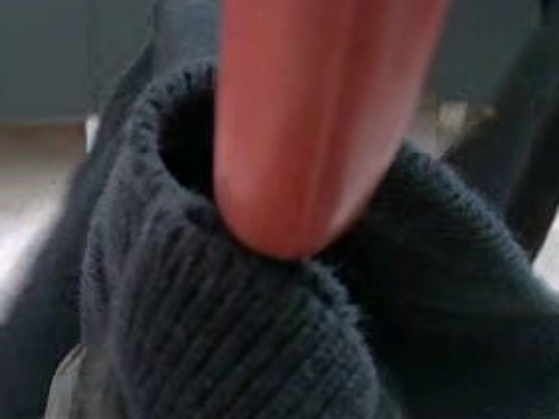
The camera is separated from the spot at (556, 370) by 95 mm.
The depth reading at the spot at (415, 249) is 84 mm.
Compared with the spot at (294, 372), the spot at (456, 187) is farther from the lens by 26 mm.
